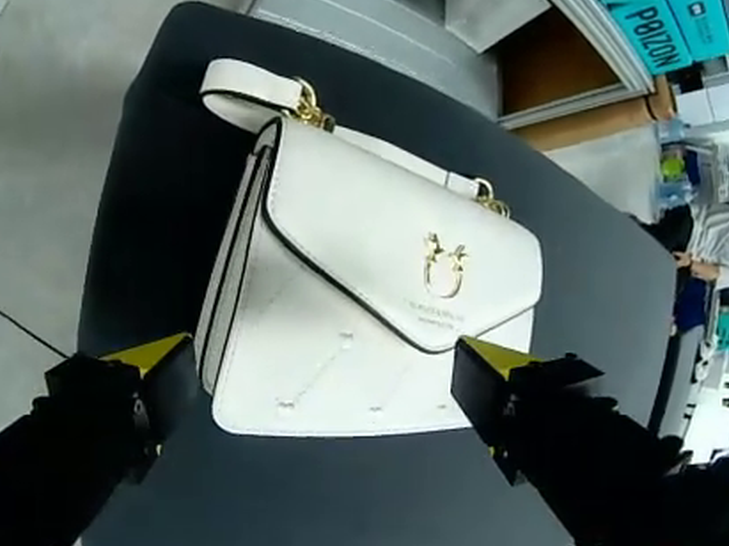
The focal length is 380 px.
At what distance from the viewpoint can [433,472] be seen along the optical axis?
28.4 centimetres

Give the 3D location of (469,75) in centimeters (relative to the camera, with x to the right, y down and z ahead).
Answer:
(39.4, -68.8, 117.6)

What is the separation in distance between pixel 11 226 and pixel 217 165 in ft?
2.845

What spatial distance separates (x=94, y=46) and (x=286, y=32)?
88.4cm

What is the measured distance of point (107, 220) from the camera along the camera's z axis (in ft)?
0.499

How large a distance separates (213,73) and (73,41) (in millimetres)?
954

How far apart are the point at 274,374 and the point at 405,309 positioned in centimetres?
6.6

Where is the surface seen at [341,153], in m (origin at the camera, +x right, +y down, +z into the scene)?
(-0.009, -0.051, 0.154)

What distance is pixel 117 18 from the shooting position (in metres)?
0.659

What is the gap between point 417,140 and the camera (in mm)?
249

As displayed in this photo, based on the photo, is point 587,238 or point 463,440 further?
point 587,238

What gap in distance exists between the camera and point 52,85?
1.977 feet

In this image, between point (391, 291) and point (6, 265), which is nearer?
point (391, 291)

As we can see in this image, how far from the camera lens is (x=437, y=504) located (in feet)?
0.963

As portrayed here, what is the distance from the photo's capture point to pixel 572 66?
99.4cm

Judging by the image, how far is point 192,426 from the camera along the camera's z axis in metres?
0.181

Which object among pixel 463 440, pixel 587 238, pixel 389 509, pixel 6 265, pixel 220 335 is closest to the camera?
pixel 220 335

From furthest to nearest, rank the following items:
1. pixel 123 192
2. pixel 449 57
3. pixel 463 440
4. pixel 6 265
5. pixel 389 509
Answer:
pixel 449 57, pixel 6 265, pixel 463 440, pixel 389 509, pixel 123 192

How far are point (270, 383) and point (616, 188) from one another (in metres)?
3.093

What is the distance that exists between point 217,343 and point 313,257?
1.96 inches

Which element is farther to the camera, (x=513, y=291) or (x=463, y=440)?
(x=463, y=440)

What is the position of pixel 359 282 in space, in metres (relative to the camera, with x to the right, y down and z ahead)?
(-0.002, 0.004, 0.157)

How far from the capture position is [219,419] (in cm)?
12.5
